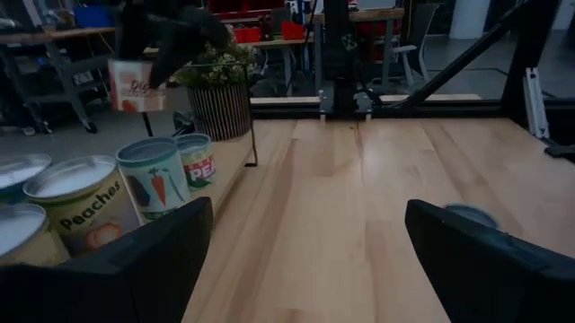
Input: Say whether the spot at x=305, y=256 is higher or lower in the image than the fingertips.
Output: The spot at x=305, y=256 is lower in the image.
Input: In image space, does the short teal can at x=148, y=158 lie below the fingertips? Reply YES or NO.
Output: NO.
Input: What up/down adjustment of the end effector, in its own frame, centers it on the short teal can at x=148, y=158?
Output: It's 1.6 inches down.
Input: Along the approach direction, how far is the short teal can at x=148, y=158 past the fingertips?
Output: I'd say 7.2 inches.
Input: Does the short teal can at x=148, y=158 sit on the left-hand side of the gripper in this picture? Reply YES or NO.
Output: YES
